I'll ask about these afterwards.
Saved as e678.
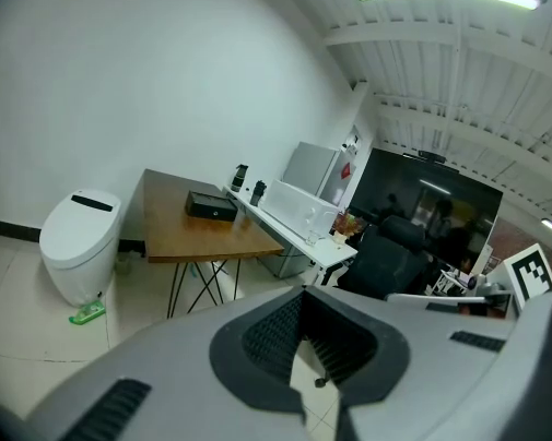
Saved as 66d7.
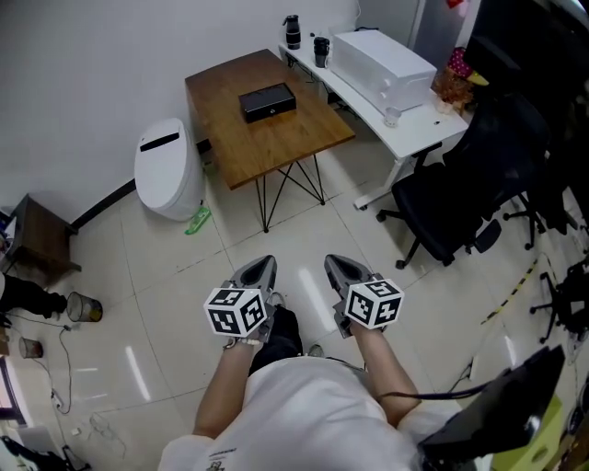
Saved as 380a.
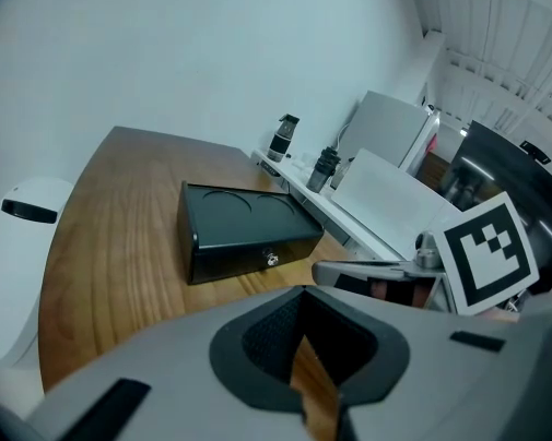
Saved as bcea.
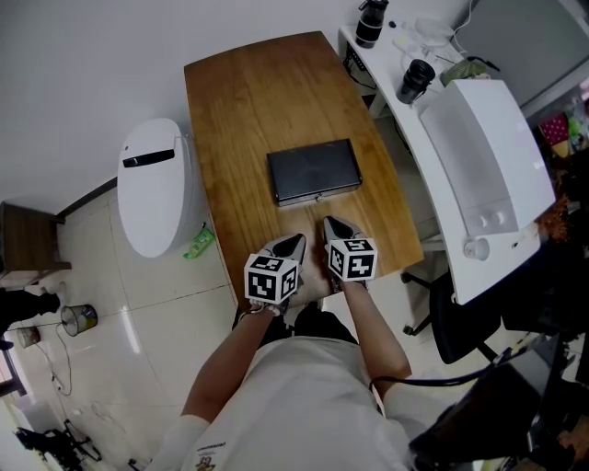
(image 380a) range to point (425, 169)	3.3 m
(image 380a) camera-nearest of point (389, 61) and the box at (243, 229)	The box at (243, 229)
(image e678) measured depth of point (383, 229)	1.1 m
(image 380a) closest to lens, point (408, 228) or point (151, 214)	Point (151, 214)
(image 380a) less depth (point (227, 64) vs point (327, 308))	Point (327, 308)
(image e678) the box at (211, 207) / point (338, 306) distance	0.8 m
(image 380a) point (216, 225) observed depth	0.2 m
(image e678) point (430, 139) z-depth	2.1 m
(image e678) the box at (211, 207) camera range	0.8 m
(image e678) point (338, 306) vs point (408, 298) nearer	Point (338, 306)
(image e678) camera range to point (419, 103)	1.5 m
